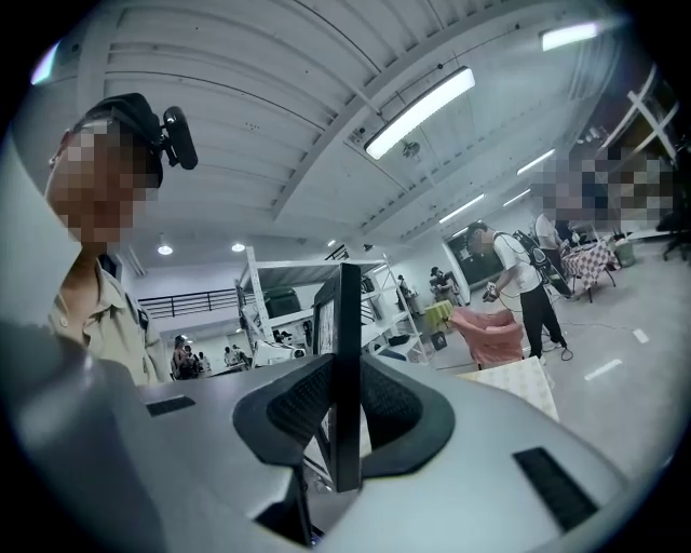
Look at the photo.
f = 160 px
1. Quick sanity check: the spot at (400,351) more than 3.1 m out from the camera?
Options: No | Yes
No
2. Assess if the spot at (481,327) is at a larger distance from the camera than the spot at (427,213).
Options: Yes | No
No
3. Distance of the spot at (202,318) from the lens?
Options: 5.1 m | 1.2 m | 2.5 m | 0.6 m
5.1 m
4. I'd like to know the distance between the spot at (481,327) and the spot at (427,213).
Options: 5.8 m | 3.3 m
3.3 m
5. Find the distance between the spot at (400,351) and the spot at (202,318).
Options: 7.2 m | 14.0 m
7.2 m
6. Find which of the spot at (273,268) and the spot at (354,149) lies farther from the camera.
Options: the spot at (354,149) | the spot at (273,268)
the spot at (354,149)
